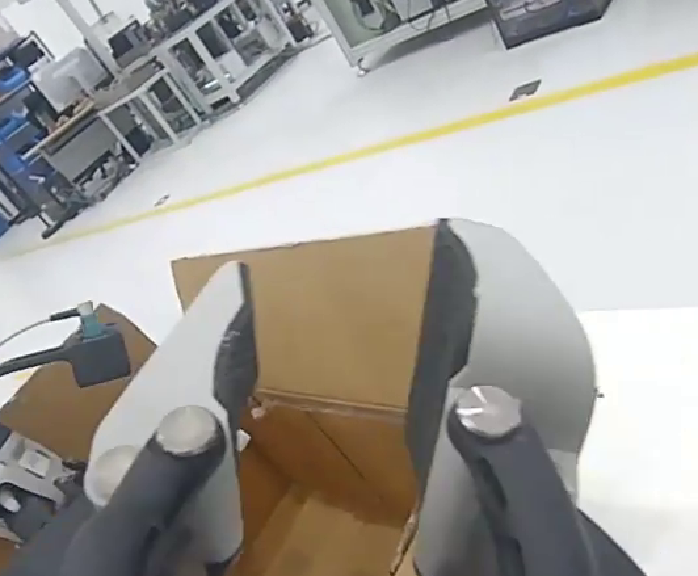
<question>I want to know how far the box at pixel (x=303, y=553) is from the camera.</question>
<answer>The camera is 0.58 m from the box at pixel (x=303, y=553).</answer>
<question>I want to know how far the spot at pixel (x=441, y=571) is from the camera.</question>
<answer>The camera is 0.09 m from the spot at pixel (x=441, y=571).</answer>
<question>I want to know how far the spot at pixel (x=120, y=243) is from the camera.</question>
<answer>The camera is 4.05 m from the spot at pixel (x=120, y=243).</answer>
<question>I want to know how far the spot at pixel (x=408, y=57) is from the camera.</question>
<answer>The camera is 3.66 m from the spot at pixel (x=408, y=57).</answer>
<question>I want to know how far the spot at pixel (x=138, y=210) is from the camera.</question>
<answer>The camera is 4.39 m from the spot at pixel (x=138, y=210).</answer>
<question>I want to know how far the spot at pixel (x=188, y=567) is from the camera.</question>
<answer>The camera is 0.08 m from the spot at pixel (x=188, y=567).</answer>
<question>Let me know the depth of the spot at pixel (x=68, y=53).</question>
<answer>That's 5.50 m.</answer>
<question>Find the distance between the spot at pixel (x=387, y=219) and the camera.</question>
<answer>I'd say 2.34 m.</answer>
